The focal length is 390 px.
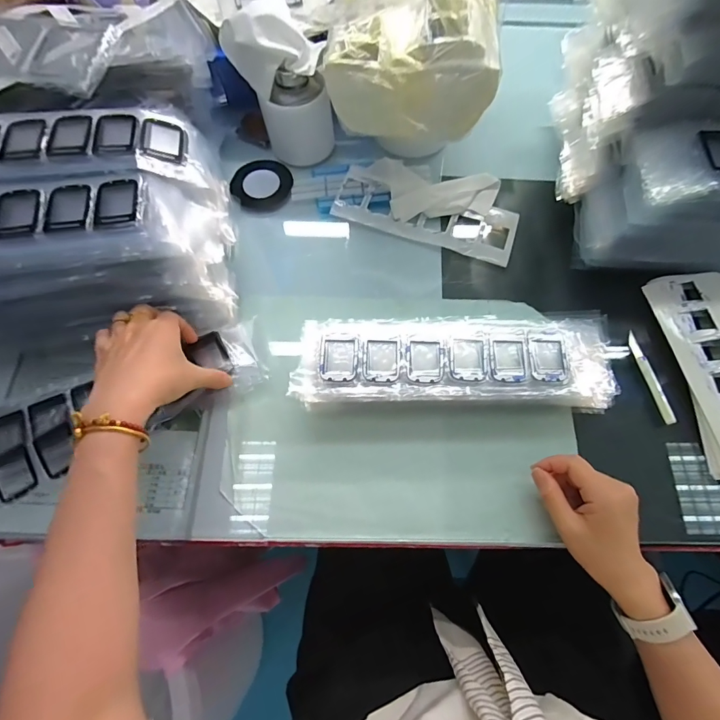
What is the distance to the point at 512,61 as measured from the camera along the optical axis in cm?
58.8

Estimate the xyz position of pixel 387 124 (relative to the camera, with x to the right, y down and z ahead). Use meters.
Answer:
(0.033, -0.250, 0.441)

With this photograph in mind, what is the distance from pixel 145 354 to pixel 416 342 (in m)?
0.24

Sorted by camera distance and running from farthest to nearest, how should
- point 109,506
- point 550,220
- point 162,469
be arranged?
point 550,220, point 162,469, point 109,506

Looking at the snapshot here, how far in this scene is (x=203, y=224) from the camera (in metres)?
0.42

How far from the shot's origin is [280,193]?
541mm

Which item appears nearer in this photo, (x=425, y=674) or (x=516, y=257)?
(x=425, y=674)

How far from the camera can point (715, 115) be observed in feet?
1.25

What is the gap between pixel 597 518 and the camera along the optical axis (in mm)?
308

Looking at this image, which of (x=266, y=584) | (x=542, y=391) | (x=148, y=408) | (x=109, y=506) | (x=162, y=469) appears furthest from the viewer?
(x=266, y=584)

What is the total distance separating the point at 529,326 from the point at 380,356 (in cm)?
15.3

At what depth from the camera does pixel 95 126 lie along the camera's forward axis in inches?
16.15

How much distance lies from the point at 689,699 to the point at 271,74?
2.419 ft

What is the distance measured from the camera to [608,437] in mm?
398

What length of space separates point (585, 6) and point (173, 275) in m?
0.52

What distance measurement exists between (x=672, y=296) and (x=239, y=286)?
1.663 feet

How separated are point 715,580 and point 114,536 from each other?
90.8 cm

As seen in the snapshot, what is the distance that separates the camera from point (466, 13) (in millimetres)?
370

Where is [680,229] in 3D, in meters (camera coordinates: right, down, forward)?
(0.333, -0.133, 0.394)

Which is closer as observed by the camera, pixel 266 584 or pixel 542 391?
pixel 542 391

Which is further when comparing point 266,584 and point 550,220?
point 266,584

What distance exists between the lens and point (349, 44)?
39.7 cm

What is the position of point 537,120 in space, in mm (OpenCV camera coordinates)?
(270, -355, 600)
